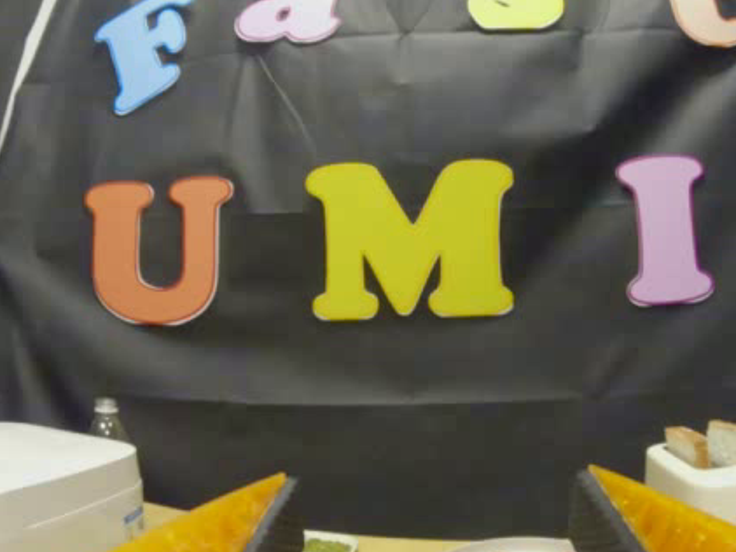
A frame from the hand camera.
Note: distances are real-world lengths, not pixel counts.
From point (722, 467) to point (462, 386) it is 489 millimetres.
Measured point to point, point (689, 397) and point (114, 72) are 1387 millimetres apart.
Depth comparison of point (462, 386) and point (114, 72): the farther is point (114, 72).
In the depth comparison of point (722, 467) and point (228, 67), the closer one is point (722, 467).
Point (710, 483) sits 422 millimetres from the camera.
